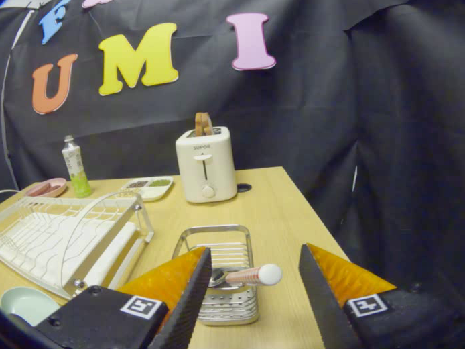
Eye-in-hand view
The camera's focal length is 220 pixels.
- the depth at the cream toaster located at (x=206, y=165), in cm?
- About 44.7 centimeters from the camera.
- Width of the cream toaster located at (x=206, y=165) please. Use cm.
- Best guess: 12.4 centimeters.
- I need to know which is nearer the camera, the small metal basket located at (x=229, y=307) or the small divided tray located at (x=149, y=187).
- The small metal basket, it seems.
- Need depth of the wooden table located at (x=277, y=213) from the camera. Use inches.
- Its depth is about 16.5 inches.
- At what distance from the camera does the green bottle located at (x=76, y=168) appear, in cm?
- Approximately 47.7 centimeters.
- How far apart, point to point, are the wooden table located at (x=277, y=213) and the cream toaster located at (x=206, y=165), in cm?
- approx 18.7 centimeters
